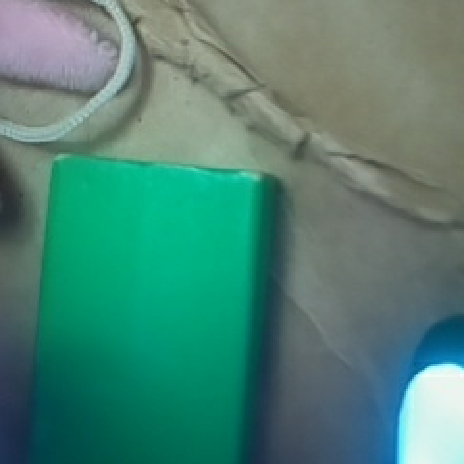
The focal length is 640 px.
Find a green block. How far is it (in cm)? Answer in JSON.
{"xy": [154, 266], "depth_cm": 9.1}
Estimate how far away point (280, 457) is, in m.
0.099
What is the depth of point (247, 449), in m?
0.092
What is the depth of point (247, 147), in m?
0.105
